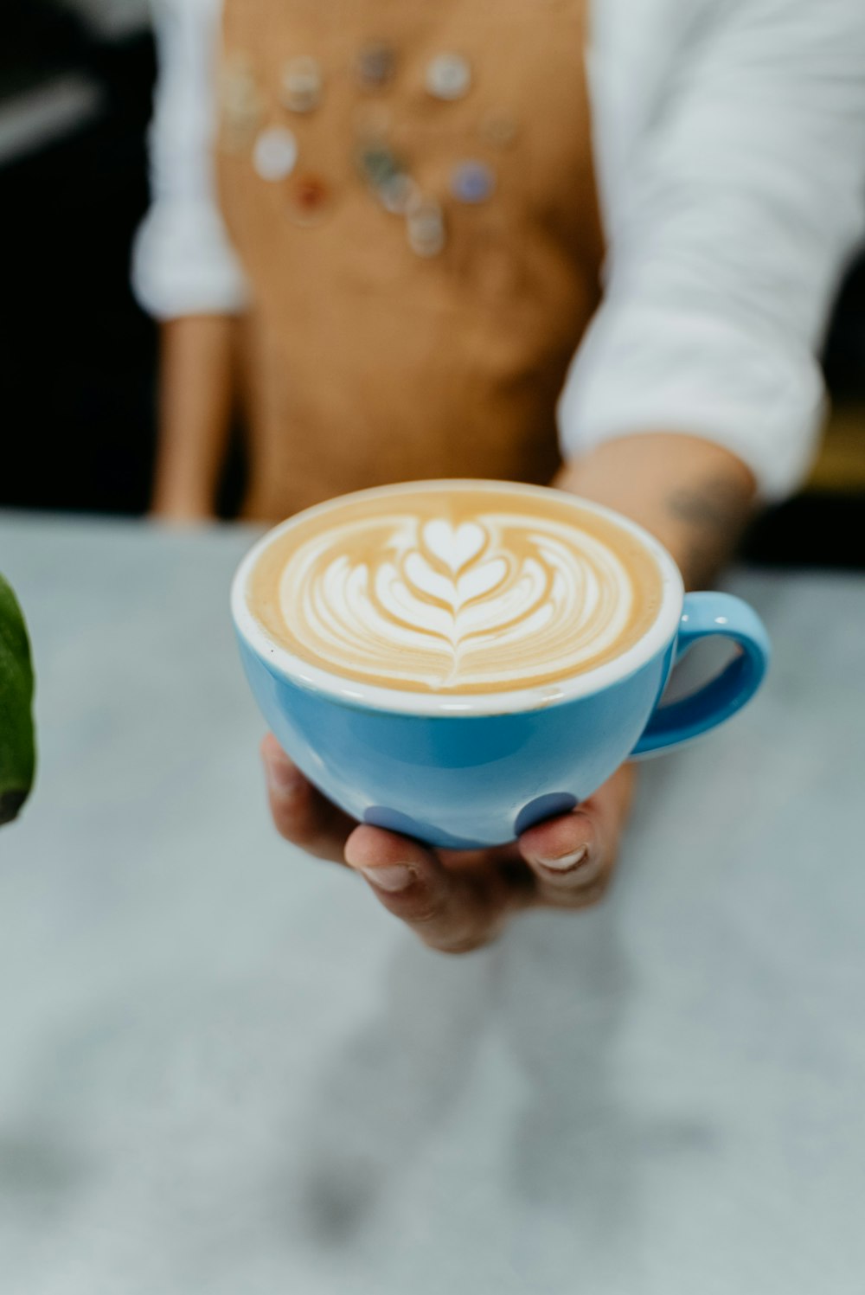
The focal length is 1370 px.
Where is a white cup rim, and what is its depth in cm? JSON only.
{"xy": [481, 700], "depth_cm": 31.3}
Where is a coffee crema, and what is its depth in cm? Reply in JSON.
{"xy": [456, 586], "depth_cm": 37.5}
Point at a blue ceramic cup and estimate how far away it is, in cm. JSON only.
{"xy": [496, 732], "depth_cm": 31.5}
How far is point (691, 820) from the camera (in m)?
0.461
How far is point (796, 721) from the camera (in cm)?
50.3
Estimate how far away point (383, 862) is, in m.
0.353
